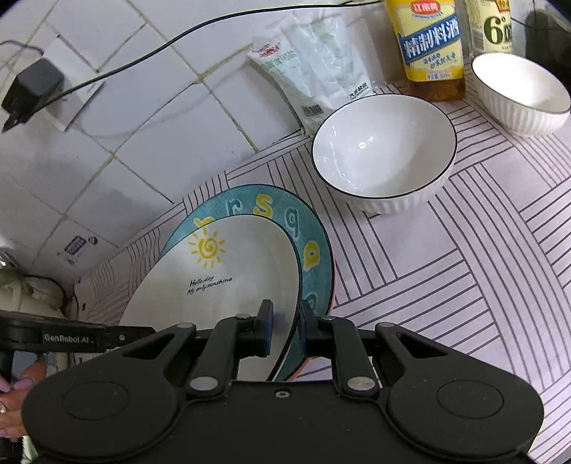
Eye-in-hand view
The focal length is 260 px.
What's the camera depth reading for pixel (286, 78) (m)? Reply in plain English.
The camera is 0.227 m from pixel (286, 78).
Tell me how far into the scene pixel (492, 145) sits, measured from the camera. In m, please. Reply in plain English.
Approximately 0.192 m.
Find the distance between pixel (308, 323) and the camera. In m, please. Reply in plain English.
Maybe 0.101 m.
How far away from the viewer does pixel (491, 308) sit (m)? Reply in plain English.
The depth is 0.146 m.
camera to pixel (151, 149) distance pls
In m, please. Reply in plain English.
I'd say 0.298 m.
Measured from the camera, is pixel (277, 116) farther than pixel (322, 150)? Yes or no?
yes
